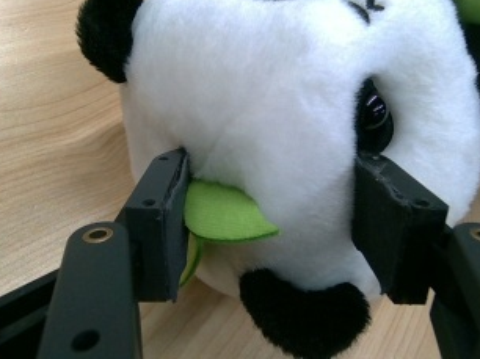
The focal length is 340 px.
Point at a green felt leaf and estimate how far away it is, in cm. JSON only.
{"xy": [225, 220], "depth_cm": 8.4}
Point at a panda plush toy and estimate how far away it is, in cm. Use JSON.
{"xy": [281, 76], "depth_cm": 8.1}
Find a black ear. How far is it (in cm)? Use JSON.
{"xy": [107, 10], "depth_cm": 9.6}
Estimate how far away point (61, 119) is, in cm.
15.7
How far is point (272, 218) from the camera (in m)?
0.085
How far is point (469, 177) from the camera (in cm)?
9.5
